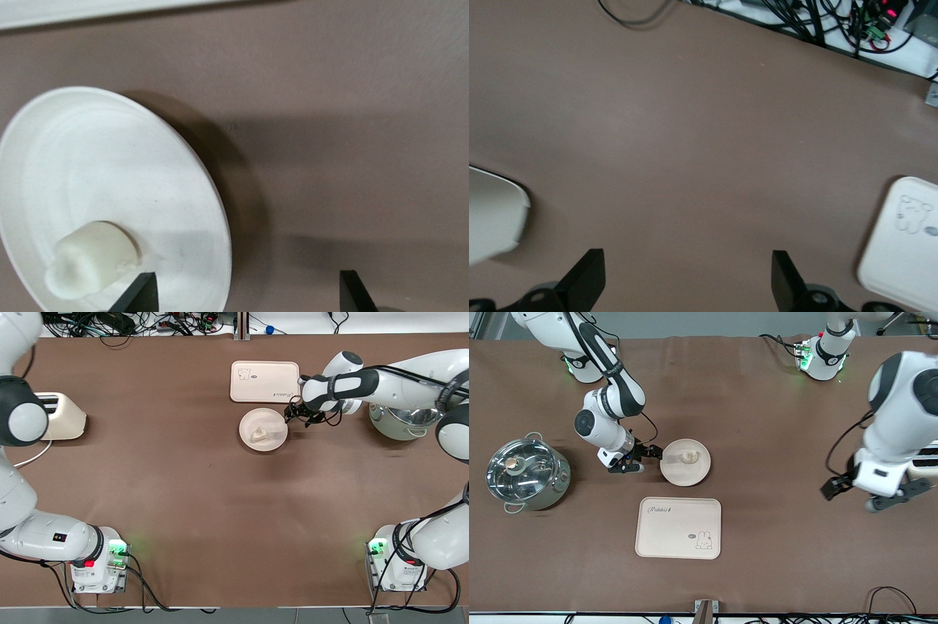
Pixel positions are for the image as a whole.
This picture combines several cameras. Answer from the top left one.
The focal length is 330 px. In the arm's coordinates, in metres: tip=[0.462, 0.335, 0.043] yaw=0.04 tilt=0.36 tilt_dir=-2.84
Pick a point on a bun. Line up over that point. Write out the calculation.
Bun: pixel (88, 257)
Going straight down, the gripper lands at: (275, 241)
Gap right in the picture: about -0.127 m
Gap up in the picture: about -0.018 m
Picture right, in the arm's axes = (cos(yaw), sin(yaw)) = (cos(0.04), sin(0.04)) = (0.999, 0.040)
Picture up, in the arm's axes = (-sin(yaw), cos(yaw)) = (-0.040, 0.999)
Move = gap right * picture right + gap up * picture up = -0.127 * (0.999, 0.040) + (-0.018) * (-0.040, 0.999) = (-0.126, -0.023) m
Goal = tip + move = (0.462, 0.335) + (-0.126, -0.023) = (0.336, 0.312) m
Distance to move = sqrt((-0.126)^2 + (-0.023)^2) = 0.128 m
Lined up before the move (within 0.02 m)? 0.128 >= 0.02, so no
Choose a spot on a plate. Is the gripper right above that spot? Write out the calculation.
Plate: pixel (100, 169)
Going straight down, the gripper lands at: (275, 241)
Gap right in the picture: about -0.133 m
Gap up in the picture: about 0.039 m
Picture right, in the arm's axes = (cos(yaw), sin(yaw)) = (cos(0.04), sin(0.04)) = (0.999, 0.040)
Picture up, in the arm's axes = (-sin(yaw), cos(yaw)) = (-0.040, 0.999)
Move = gap right * picture right + gap up * picture up = -0.133 * (0.999, 0.040) + 0.039 * (-0.040, 0.999) = (-0.134, 0.034) m
Goal = tip + move = (0.462, 0.335) + (-0.134, 0.034) = (0.328, 0.369) m
Distance to move = sqrt((-0.134)^2 + 0.034^2) = 0.138 m
Lined up (within 0.02 m)? 0.138 >= 0.02, so no
